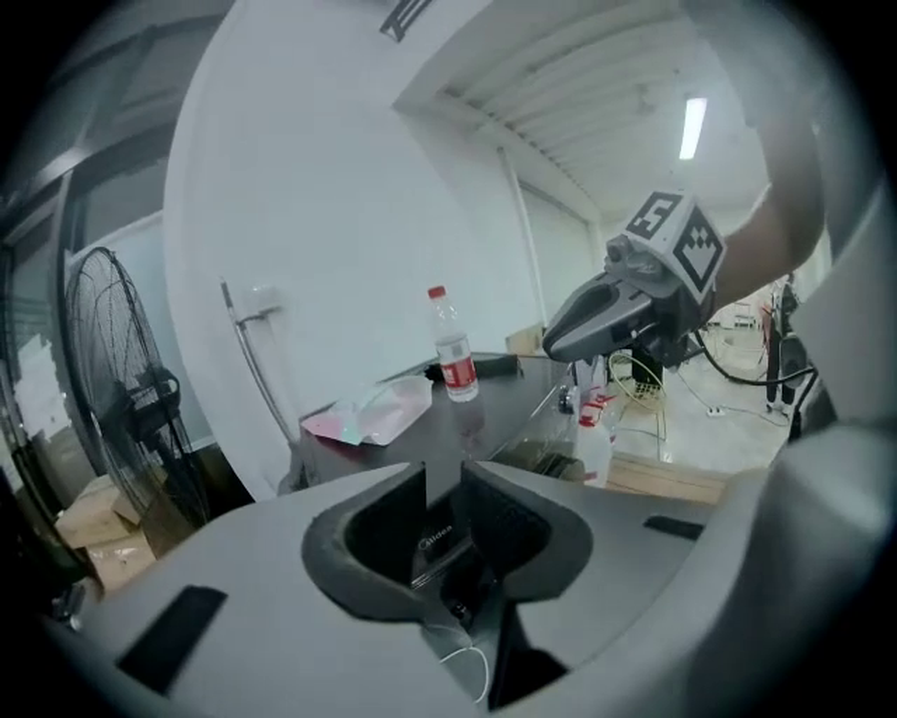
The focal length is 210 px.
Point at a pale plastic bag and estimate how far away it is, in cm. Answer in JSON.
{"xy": [369, 411], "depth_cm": 32.7}
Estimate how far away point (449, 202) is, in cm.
112.2
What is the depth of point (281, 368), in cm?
67.6
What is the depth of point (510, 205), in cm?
153.9
